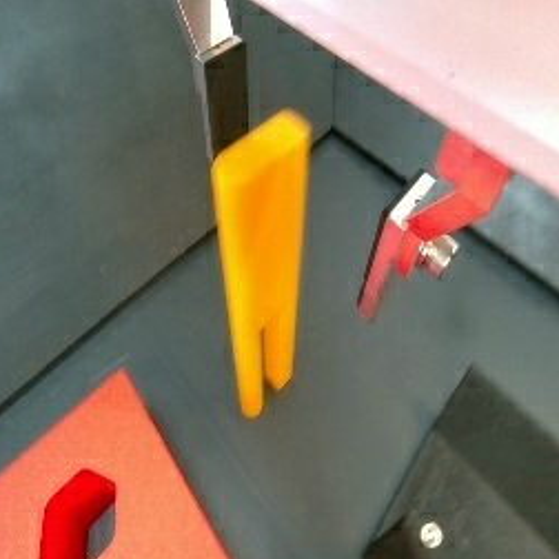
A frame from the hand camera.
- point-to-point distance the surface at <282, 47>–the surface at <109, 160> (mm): 185
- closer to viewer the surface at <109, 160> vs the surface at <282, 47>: surface at <109, 160>
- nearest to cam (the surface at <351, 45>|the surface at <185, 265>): surface at <351, 45>
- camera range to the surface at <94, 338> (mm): 257
